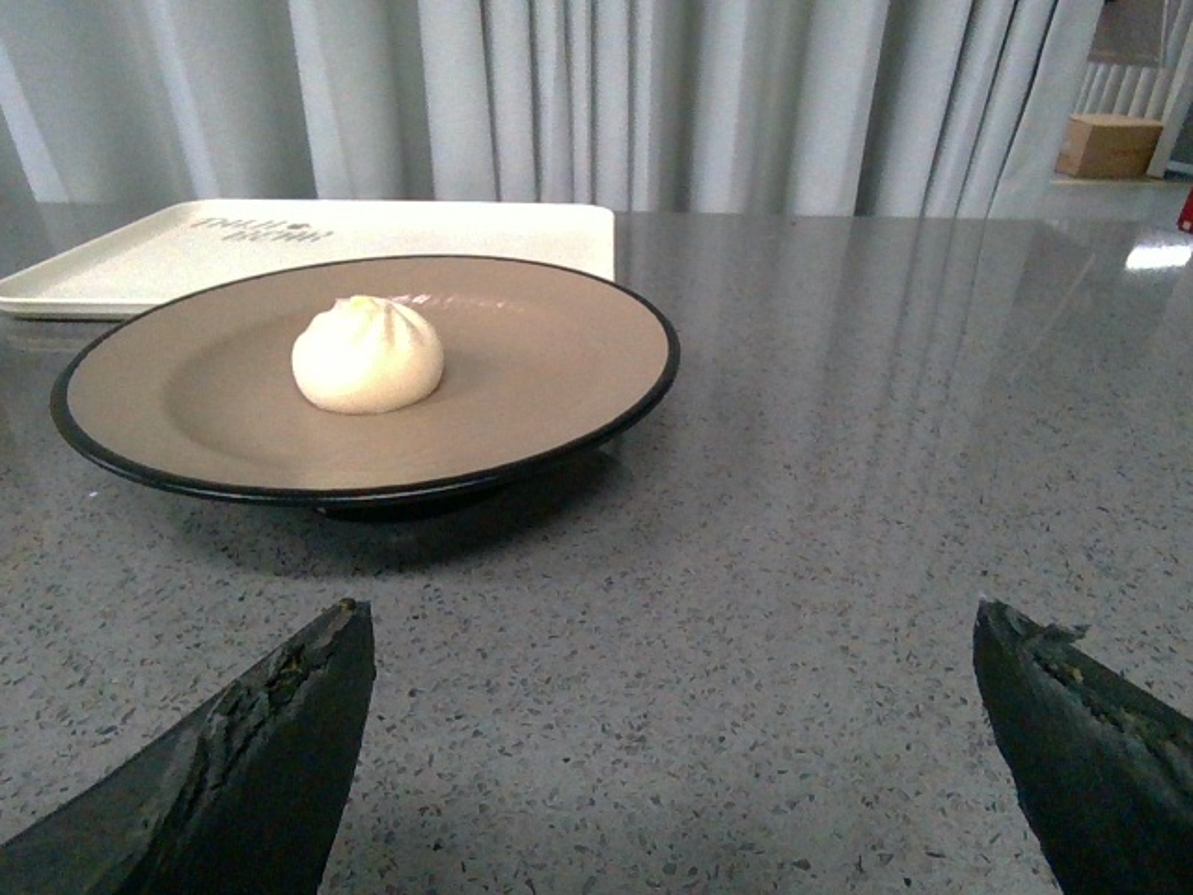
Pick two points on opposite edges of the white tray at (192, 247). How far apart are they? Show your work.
Actual size ≈ 41.3 cm
Edge pixels: (27, 269), (612, 223)
Size in the image = √((612 - 27)² + (269 - 223)²) = 587 px
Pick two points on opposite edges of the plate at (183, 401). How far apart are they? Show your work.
Actual size ≈ 20.7 cm
Edge pixels: (53, 410), (677, 355)
Size in the image = √((677 - 53)² + (410 - 355)²) = 626 px
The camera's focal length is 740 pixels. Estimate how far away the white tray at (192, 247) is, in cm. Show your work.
Depth = focal length × actual size / size in the image = 740 × 41.3 / 587 = 52.1 cm
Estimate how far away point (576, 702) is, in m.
0.196
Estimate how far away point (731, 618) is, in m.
0.225
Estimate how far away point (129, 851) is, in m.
0.059
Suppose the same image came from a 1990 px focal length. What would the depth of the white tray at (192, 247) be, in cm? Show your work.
Depth = focal length × actual size / size in the image = 1990 × 41.3 / 587 = 140.0 cm
